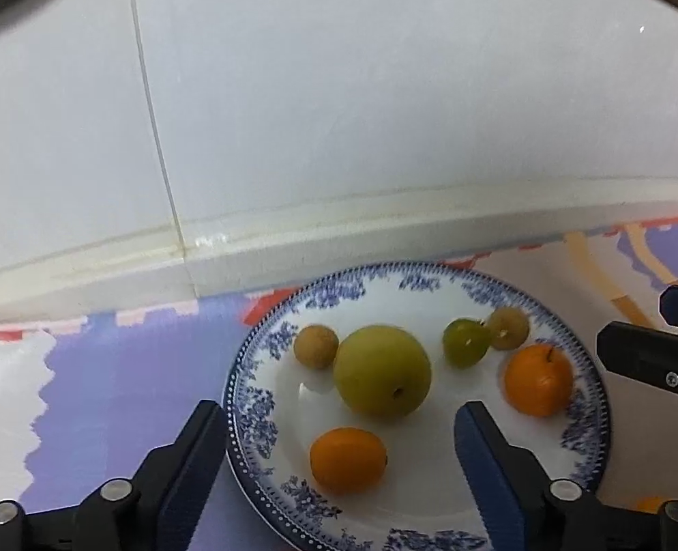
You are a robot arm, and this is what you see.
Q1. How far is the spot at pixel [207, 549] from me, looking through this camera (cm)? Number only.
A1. 15.8

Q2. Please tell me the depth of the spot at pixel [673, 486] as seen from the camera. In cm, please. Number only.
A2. 15.9

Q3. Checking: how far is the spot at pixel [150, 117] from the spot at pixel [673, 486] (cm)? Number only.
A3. 37.5

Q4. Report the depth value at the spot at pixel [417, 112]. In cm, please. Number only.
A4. 26.0

